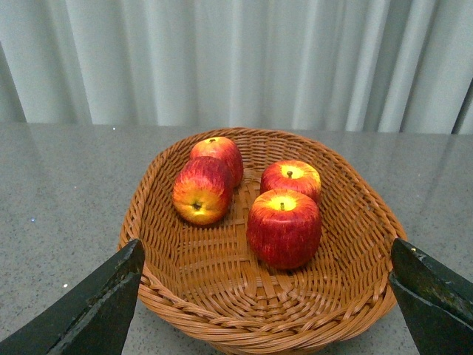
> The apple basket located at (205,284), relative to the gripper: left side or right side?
left
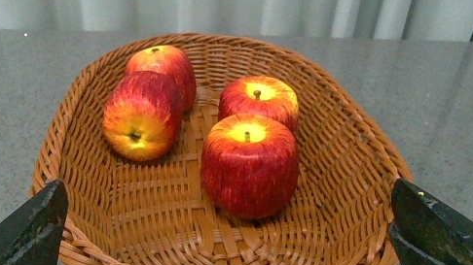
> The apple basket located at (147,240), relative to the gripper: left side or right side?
left
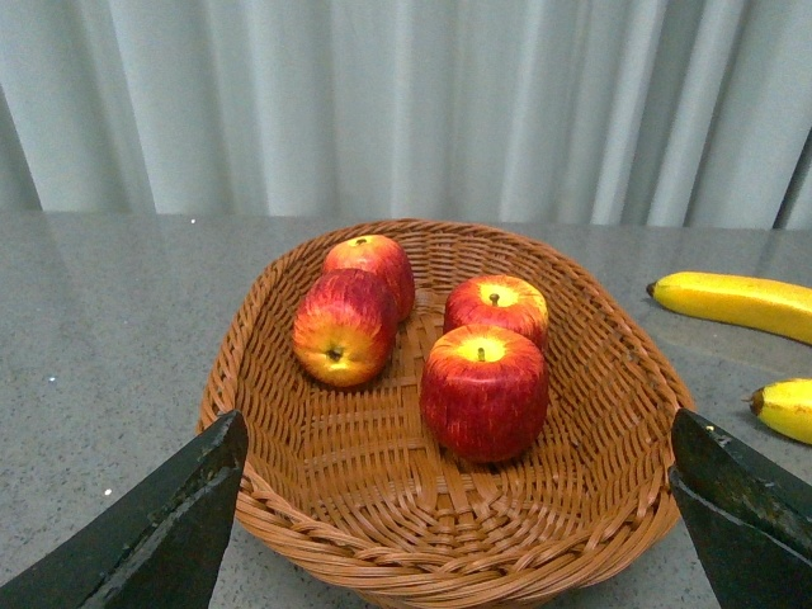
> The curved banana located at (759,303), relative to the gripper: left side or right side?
right
